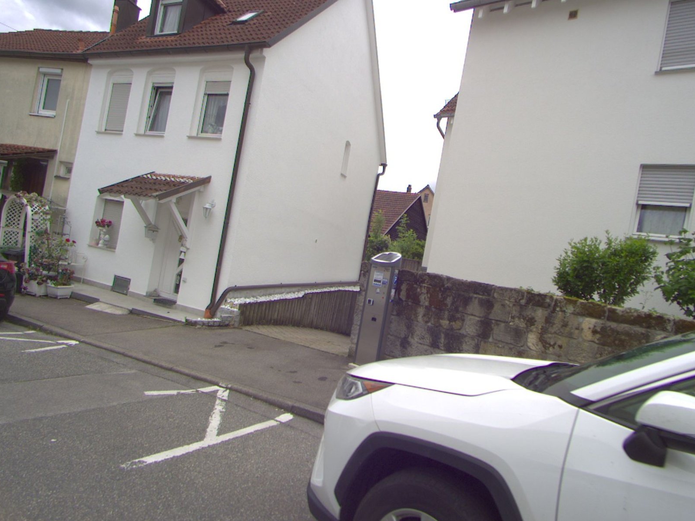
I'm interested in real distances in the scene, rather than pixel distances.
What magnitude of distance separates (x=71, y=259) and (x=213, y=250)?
4.95m

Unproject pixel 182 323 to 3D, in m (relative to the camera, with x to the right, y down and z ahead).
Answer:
(-3.17, 1.18, 8.37)

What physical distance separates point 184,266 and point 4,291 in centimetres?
353

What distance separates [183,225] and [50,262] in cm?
296

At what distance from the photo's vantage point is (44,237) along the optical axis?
9687 mm

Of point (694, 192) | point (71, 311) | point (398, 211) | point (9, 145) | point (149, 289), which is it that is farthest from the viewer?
point (398, 211)

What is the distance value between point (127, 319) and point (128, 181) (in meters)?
3.34

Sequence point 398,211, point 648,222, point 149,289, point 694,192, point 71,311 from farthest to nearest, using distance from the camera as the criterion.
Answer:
1. point 398,211
2. point 149,289
3. point 71,311
4. point 648,222
5. point 694,192

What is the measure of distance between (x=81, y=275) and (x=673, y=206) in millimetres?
13296

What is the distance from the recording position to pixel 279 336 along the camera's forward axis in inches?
339

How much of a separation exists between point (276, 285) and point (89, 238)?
16.8 ft

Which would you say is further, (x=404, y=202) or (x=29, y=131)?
(x=404, y=202)

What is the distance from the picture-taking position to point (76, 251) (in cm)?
1179

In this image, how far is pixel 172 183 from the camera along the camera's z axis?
962 centimetres

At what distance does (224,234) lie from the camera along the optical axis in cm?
938

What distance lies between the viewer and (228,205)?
9507 millimetres

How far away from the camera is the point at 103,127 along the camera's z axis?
11.9m

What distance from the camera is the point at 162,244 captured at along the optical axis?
1063cm

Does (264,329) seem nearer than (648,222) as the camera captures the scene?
No

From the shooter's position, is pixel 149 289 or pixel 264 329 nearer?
pixel 264 329

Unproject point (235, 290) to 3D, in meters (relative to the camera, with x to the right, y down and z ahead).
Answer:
(-2.43, 0.64, 9.43)

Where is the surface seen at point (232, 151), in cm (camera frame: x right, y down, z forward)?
(-254, -231, 969)

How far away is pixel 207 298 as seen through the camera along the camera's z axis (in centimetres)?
961
